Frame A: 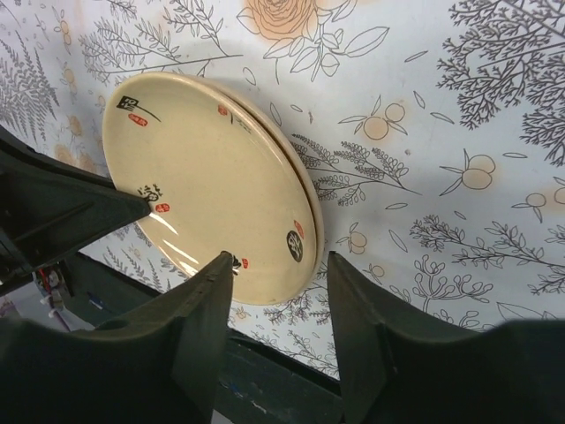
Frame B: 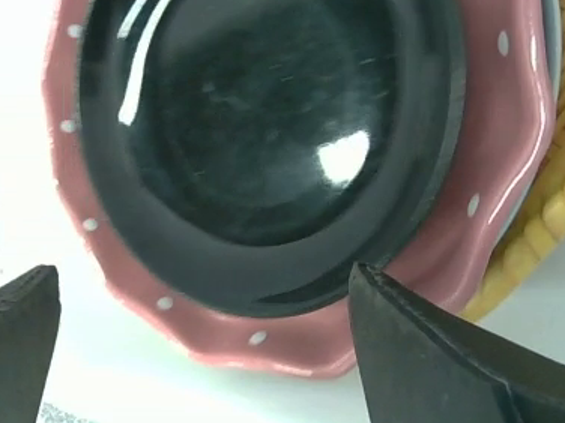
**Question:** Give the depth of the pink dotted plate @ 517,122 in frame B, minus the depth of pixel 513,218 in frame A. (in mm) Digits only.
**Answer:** 24

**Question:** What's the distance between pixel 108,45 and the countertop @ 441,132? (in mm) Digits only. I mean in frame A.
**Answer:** 227

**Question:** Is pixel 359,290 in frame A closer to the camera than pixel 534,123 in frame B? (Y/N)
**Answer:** Y

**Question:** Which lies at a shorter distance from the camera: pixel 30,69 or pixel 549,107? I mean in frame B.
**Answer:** pixel 549,107

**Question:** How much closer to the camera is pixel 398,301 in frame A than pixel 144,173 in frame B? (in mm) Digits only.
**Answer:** 130

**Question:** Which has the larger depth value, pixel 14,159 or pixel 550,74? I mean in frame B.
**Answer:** pixel 14,159

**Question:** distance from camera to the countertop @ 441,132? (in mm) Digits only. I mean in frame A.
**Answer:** 143

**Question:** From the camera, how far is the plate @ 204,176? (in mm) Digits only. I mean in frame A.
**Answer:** 217

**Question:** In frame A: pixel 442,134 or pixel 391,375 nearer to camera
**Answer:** pixel 391,375

